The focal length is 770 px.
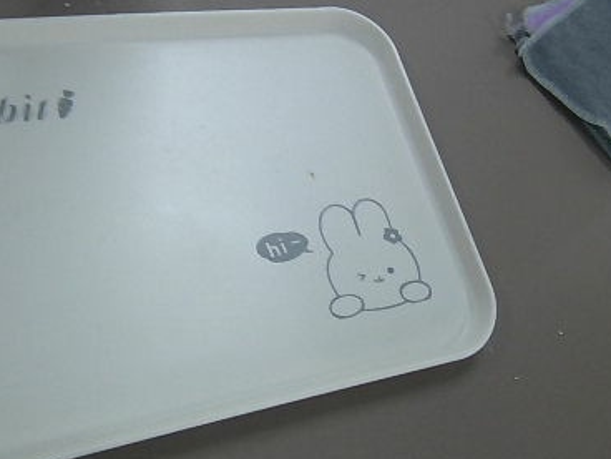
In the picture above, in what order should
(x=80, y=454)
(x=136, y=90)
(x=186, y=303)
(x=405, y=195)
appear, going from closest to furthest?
(x=80, y=454) → (x=186, y=303) → (x=136, y=90) → (x=405, y=195)

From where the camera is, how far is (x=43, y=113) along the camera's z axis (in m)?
0.382

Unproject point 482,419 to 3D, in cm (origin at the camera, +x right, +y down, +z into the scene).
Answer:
(8.9, 9.6, 39.0)

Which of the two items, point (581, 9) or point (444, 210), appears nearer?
point (444, 210)

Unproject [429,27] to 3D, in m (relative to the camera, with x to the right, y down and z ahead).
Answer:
(0.079, -0.129, 0.498)

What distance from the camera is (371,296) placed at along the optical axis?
0.399 m

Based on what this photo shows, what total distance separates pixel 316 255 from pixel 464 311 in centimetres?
8.6

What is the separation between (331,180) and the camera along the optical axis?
16.60 inches

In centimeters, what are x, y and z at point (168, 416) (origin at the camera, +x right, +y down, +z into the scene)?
(-6.1, 8.3, 33.9)

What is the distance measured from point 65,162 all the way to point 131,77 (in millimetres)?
63

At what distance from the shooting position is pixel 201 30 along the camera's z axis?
434 mm

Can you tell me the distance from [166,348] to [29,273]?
0.071 meters

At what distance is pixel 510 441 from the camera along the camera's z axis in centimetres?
39.0

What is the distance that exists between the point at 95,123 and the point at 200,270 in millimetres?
93

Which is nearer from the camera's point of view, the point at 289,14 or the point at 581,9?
the point at 289,14

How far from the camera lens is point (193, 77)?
1.381ft

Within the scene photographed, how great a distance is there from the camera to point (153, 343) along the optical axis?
1.151 ft

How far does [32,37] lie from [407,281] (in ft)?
0.761

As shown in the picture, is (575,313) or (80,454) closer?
(80,454)

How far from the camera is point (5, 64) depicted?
386 millimetres

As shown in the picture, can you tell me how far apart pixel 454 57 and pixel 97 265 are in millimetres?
266

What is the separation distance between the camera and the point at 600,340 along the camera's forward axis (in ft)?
1.430

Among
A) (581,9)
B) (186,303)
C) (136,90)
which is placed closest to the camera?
(186,303)
